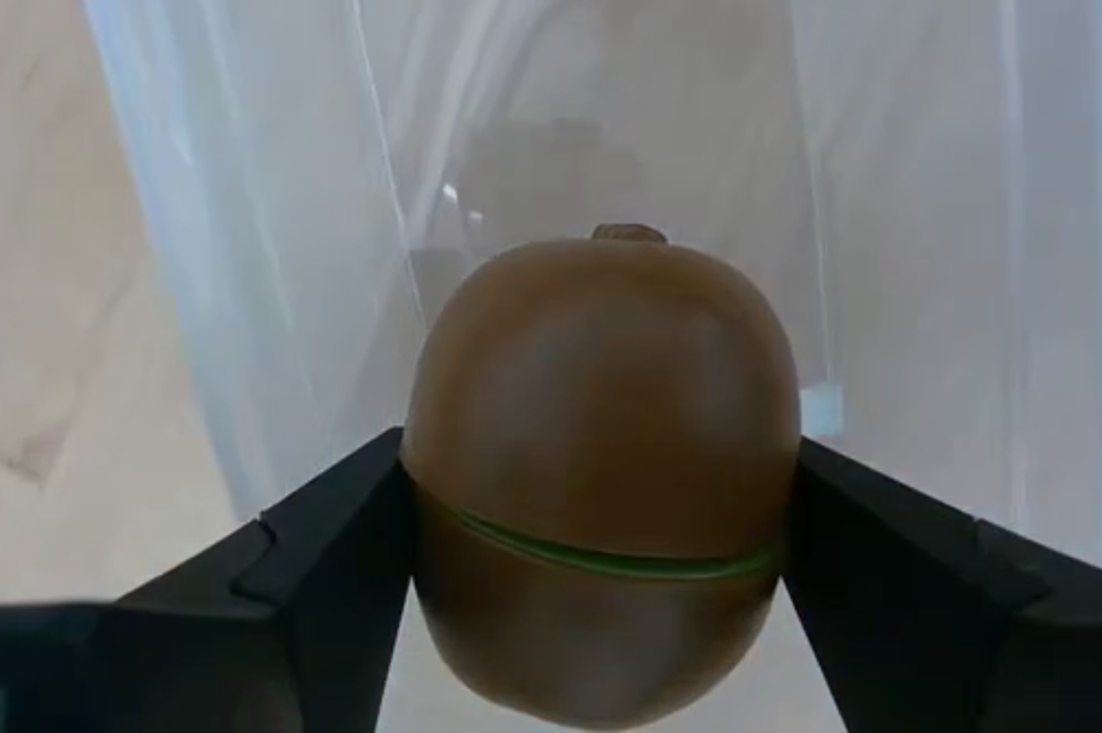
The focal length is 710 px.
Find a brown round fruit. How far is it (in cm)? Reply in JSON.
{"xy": [602, 470], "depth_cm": 8.1}
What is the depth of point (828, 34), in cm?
13.4
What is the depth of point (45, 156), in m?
0.132
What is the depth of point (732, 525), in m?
0.083
